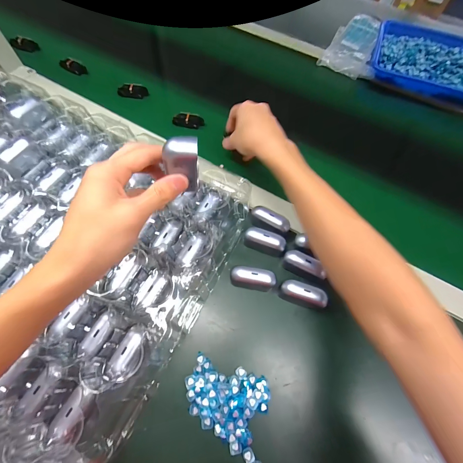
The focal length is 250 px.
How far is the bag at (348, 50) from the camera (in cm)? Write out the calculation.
Edges: (366, 14), (343, 74)
Actual size ≈ 15.2 cm
Size in the image = √((366 − 343)² + (74 − 14)²) = 64 px
Distance from the camera = focal length × actual size / size in the image = 250 × 15.2 / 64 = 59.4 cm
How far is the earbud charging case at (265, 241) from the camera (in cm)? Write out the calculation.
Edges: (244, 234), (285, 248)
Actual size ≈ 6.0 cm
Size in the image = √((285 − 244)² + (248 − 234)²) = 43 px
Distance from the camera = focal length × actual size / size in the image = 250 × 6.0 / 43 = 34.9 cm
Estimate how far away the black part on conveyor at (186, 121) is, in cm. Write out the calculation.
Edges: (172, 118), (204, 124)
Actual size ≈ 6.1 cm
Size in the image = √((204 − 172)² + (124 − 118)²) = 33 px
Distance from the camera = focal length × actual size / size in the image = 250 × 6.1 / 33 = 46.2 cm
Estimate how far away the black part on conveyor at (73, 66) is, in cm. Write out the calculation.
Edges: (60, 60), (87, 74)
Actual size ≈ 6.3 cm
Size in the image = √((87 − 60)² + (74 − 60)²) = 30 px
Distance from the camera = focal length × actual size / size in the image = 250 × 6.3 / 30 = 52.5 cm
